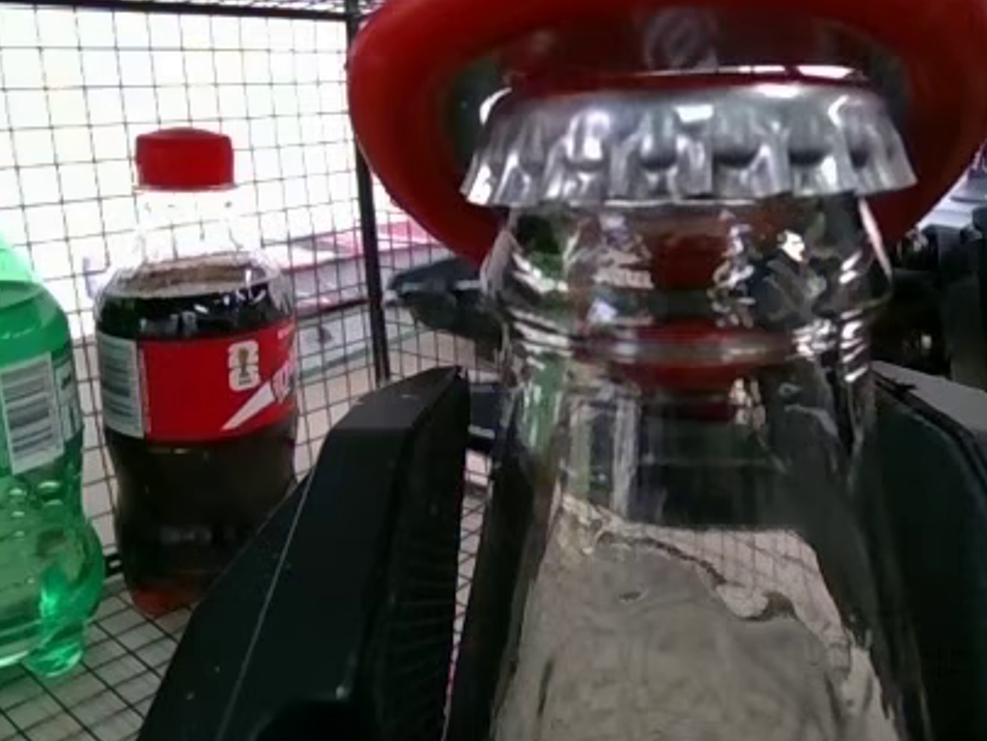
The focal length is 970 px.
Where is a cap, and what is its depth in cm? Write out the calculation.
Position in the image: (688, 147)
Endpoints: (482, 147), (898, 134)
Size in the image = √((898 - 482)² + (147 - 134)²) = 416 px
True size ≈ 3.1 cm
Depth = focal length × true size / size in the image = 970 × 3.1 / 416 = 7.2 cm
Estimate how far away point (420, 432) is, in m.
0.08
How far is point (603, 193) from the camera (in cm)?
6.8
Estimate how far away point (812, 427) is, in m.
0.07
